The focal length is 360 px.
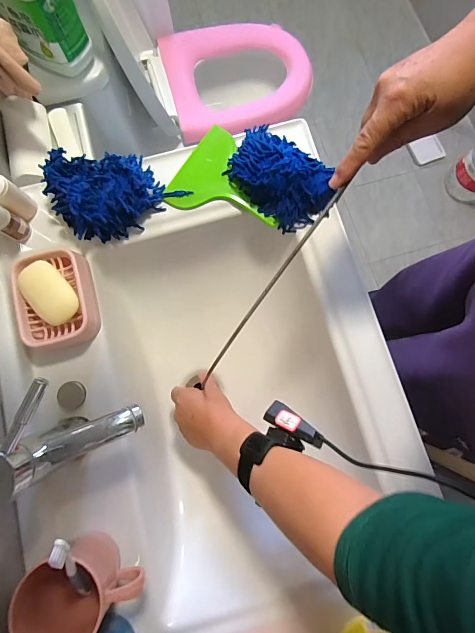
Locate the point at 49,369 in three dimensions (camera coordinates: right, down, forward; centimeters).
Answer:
(-24.4, 6.5, 47.8)

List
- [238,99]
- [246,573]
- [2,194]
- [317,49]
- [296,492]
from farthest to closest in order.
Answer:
1. [317,49]
2. [238,99]
3. [246,573]
4. [2,194]
5. [296,492]

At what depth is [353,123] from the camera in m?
1.212

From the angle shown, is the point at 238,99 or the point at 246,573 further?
the point at 238,99

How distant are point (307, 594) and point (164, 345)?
0.378 metres

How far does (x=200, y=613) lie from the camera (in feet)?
1.515

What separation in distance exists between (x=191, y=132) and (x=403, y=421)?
832 millimetres

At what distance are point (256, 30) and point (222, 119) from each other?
0.289 metres

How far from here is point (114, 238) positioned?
49.8cm

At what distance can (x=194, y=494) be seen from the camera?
562 mm

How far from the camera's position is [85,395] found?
1.594 feet

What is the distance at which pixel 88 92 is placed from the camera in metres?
0.664

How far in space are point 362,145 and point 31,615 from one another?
0.533 metres

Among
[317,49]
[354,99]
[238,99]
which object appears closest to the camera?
[238,99]

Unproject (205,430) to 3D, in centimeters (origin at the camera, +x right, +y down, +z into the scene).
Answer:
(-4.1, 14.3, 48.6)

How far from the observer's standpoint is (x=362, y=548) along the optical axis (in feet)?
0.927

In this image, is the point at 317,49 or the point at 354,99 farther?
the point at 317,49

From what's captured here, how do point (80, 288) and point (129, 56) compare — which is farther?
point (129, 56)

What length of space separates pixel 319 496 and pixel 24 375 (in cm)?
38.4

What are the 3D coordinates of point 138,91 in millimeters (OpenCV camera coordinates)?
(-208, -478, 722)

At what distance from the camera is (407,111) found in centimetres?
27.5

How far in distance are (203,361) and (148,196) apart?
11.60 inches

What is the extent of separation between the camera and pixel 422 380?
0.522 meters
